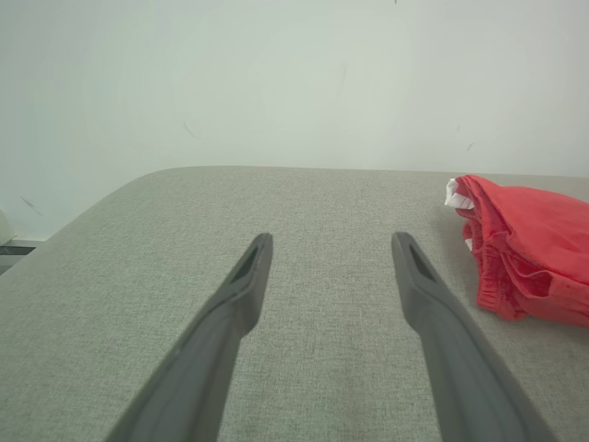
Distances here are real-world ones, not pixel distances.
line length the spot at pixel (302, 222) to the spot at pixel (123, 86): 544 millimeters.
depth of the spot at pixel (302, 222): 321 millimeters.
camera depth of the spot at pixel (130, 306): 244 millimeters.
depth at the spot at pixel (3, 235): 849 millimeters.
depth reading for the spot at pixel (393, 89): 563 millimeters.
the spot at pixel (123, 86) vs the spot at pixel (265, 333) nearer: The spot at pixel (265, 333).
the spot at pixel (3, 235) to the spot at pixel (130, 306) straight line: 893 millimeters.
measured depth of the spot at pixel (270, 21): 545 millimeters.
